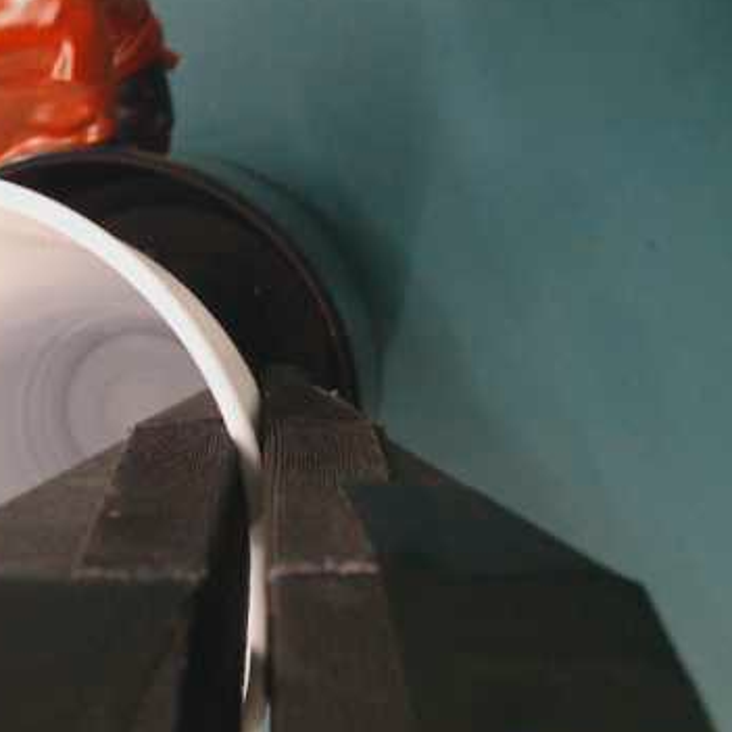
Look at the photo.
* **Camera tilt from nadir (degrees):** 9
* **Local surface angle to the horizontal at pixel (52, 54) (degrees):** 21
